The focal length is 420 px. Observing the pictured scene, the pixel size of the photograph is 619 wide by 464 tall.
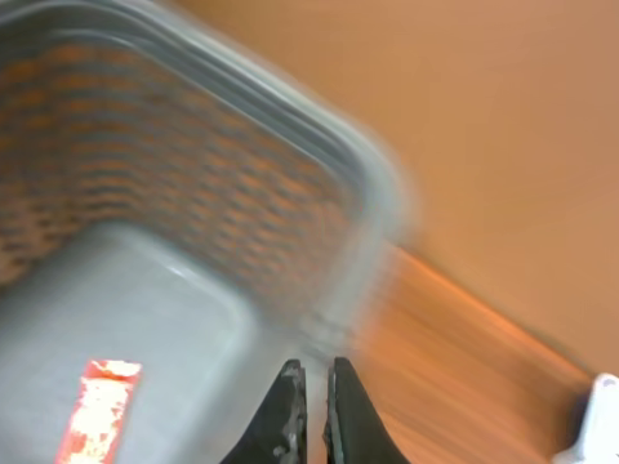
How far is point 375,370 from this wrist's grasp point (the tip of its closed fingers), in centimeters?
44.6

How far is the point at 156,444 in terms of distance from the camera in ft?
1.22

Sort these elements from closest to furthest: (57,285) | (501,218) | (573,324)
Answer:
1. (57,285)
2. (501,218)
3. (573,324)

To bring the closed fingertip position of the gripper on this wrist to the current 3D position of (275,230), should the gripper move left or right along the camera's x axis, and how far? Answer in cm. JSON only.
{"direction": "left", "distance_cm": 3.1}

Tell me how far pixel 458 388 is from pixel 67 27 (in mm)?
553

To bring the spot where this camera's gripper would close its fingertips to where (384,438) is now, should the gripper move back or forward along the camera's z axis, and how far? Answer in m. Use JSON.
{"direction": "back", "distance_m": 0.035}

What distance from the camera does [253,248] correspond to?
1.325 ft

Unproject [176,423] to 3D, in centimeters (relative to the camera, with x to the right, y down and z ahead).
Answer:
(-12.2, 17.6, 38.4)

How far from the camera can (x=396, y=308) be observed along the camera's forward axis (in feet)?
1.88

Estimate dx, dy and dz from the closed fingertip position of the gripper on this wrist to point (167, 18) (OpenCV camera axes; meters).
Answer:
(-0.096, -0.176, 0.184)

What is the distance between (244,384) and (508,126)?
395 mm

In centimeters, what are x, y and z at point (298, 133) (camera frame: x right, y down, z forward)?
(-0.7, -6.8, 29.1)

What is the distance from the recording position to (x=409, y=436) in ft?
1.57

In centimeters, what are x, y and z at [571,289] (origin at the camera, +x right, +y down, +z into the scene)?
(35.3, 7.7, 55.0)

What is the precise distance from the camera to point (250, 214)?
0.37 metres

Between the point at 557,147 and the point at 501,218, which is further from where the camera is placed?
the point at 501,218

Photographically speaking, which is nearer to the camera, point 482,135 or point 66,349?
point 66,349

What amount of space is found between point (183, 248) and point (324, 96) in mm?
266

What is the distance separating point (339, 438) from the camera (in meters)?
0.06

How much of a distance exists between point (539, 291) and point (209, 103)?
51.1cm

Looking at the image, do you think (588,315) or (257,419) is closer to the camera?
(257,419)

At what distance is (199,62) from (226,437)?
0.32 meters

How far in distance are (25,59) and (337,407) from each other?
31.3 centimetres

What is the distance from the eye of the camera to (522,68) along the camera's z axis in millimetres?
414

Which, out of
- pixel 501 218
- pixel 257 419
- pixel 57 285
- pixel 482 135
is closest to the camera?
pixel 257 419

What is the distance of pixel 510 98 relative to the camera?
438 mm

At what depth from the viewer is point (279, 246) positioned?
1.253 feet
